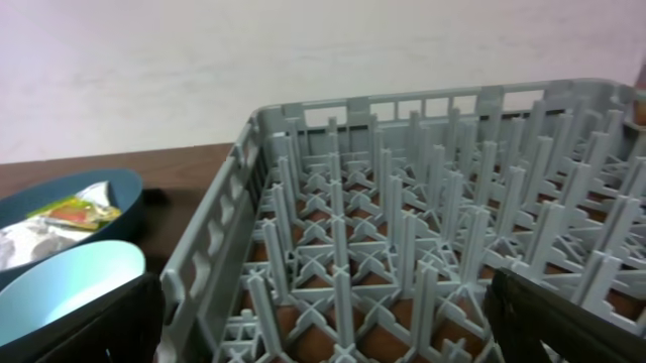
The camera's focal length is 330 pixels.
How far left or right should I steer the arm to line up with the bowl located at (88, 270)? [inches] Left by 8.8 inches.
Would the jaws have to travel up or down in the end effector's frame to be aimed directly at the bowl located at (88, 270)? Down.
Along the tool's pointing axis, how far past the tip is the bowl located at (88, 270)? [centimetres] 17.5 centimetres.
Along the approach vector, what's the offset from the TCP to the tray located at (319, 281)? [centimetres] 16.7 centimetres.
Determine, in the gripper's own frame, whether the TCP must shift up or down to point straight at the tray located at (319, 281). Down.
